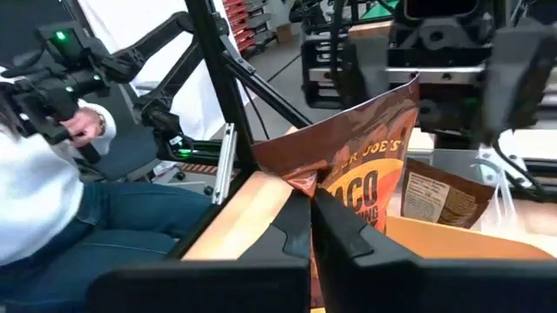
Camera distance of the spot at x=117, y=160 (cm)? Roughly 144.0 centimeters.
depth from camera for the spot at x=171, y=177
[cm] Looks like 206.1 centimeters.
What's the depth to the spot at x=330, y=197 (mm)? I'd say 97 millimeters.
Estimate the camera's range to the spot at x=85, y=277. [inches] 23.9 inches or so.
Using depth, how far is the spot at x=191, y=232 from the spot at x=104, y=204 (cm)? 47.6 centimeters or so.
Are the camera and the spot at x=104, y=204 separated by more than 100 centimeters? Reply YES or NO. NO
